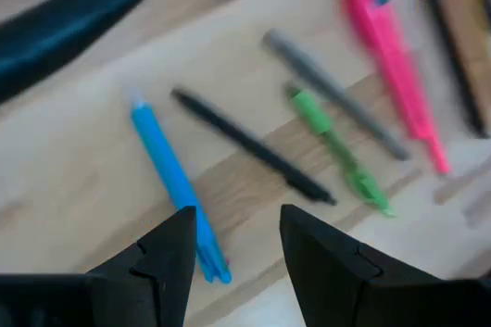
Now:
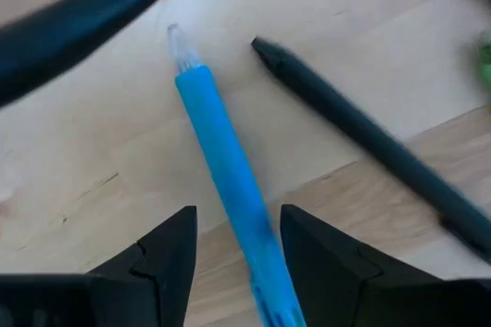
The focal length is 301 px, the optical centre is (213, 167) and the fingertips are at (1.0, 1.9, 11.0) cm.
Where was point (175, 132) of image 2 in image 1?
[130, 146]
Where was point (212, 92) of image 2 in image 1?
[152, 120]
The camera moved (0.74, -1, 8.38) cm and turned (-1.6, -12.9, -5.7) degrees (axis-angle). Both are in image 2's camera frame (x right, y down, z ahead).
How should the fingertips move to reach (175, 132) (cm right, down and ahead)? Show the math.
Match in image 1: (130, 146)
Lens distortion: small
Without the rotation = (130, 146) rotated by (1.6, 12.9, 5.7) degrees = (202, 134)
Disparity in x = 202 - 175 = 27 px
Pixels from centre = 202 - 213 = -11 px
Depth = (focal length * move right - pixels from centre * move ahead) / disparity = (301 * 0.74 - (-11) * 8.38) / 27 = (222.74 - (-92.18)) / 27 = 314.92 / 27 = 11.7 cm
Right of the camera = (x - centre x) * depth / focal length = (175 - 213) * 11.7 / 301 = -1.5 cm
Down from the camera = (y - centre y) * depth / focal length = (132 - 167) * 11.7 / 301 = -1.4 cm
Offset = (right, down, depth) - fingertips = (-1.5, -1.4, 11.7) - (1.0, 1.9, 11.0) = (-2.5, -3.3, 0.7) cm
Between the fingers? no
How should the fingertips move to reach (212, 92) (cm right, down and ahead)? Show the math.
Match in image 1: (152, 120)
Lens distortion: small
Without the rotation = (152, 120) rotated by (1.6, 12.9, 5.7) degrees = (226, 110)
Disparity in y = 110 - 92 = 18 px
Pixels from centre = 110 - 167 = -57 px
Depth = (focal length * move down - pixels from centre * move ahead) / disparity = (301 * (-1) - (-57) * 8.38) / 18 = (-301 - (-477.66)) / 18 = 176.66 / 18 = 9.8 cm
Right of the camera = (x - centre x) * depth / focal length = (212 - 213) * 9.8 / 301 = 0.0 cm
Down from the camera = (y - centre y) * depth / focal length = (92 - 167) * 9.8 / 301 = -2.4 cm
Offset = (right, down, depth) - fingertips = (0.0, -2.4, 9.8) - (1.0, 1.9, 11.0) = (-1.0, -4.3, -1.2) cm
Between the fingers? no
